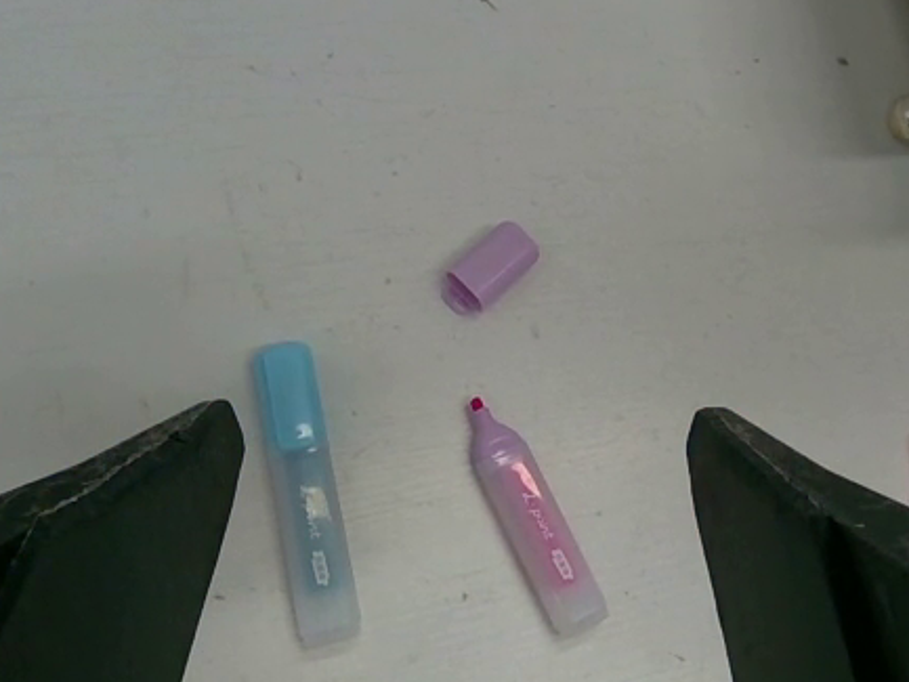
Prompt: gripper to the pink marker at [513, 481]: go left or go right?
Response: right

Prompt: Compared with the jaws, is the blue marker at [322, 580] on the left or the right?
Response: left

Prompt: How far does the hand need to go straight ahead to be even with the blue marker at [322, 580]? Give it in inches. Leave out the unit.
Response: 1.7

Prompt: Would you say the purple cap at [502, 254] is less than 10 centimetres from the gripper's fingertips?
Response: No.

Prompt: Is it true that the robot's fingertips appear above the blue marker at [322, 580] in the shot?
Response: Yes.

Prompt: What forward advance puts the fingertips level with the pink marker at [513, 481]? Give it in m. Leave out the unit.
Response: 0.085

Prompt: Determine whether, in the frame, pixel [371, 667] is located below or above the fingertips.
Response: Below.

